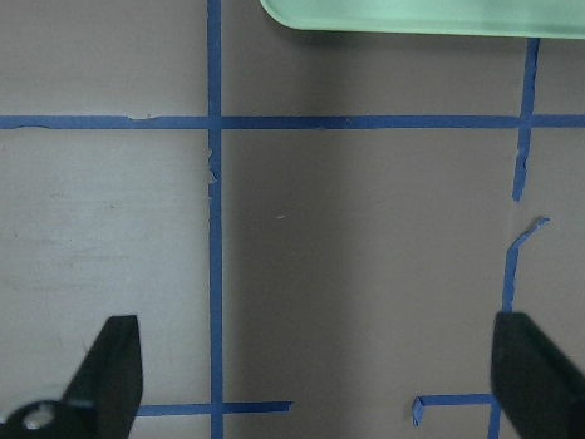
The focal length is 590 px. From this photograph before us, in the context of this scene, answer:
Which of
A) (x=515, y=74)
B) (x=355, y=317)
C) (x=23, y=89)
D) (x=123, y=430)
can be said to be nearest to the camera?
(x=123, y=430)

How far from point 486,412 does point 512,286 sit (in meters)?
0.114

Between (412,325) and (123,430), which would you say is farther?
(412,325)

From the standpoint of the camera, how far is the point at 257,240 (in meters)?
0.454

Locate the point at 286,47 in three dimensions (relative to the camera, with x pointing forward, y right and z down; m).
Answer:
(0.418, -0.004, -0.125)

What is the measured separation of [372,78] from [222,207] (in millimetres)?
147

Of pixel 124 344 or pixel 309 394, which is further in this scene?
pixel 309 394

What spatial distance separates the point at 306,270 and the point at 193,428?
16.3cm

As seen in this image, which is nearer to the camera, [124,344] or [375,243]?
[124,344]

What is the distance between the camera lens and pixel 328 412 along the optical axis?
1.640 ft

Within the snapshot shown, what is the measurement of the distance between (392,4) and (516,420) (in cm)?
34.5

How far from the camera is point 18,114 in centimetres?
41.0

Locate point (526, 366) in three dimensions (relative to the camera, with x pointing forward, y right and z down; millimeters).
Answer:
(128, 50, 31)

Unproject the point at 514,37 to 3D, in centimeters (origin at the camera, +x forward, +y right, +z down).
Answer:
(43.2, 16.4, -13.5)

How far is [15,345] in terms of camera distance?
1.488ft

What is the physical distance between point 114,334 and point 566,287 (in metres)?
0.447

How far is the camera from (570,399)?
4.36 inches

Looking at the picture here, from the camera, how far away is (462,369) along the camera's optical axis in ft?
1.645

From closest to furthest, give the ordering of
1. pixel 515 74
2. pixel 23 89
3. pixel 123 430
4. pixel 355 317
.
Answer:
pixel 123 430 → pixel 23 89 → pixel 515 74 → pixel 355 317

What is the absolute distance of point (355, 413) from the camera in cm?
50.3

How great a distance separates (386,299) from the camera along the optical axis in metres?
0.478

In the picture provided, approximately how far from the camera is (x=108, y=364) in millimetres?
119

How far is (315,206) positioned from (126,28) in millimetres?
190
